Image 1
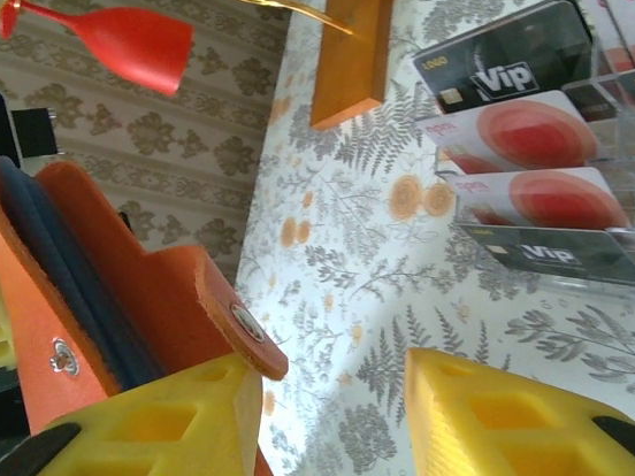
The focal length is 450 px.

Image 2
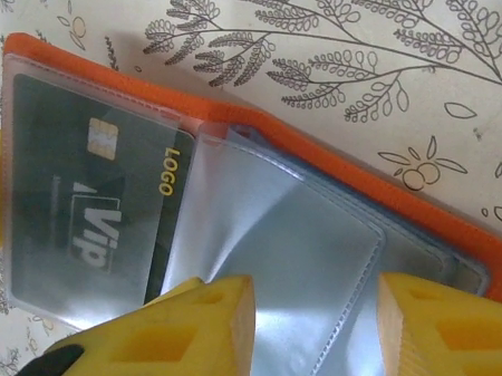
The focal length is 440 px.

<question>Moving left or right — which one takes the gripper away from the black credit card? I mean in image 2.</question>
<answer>right</answer>
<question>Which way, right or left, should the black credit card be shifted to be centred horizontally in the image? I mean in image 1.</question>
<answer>left</answer>
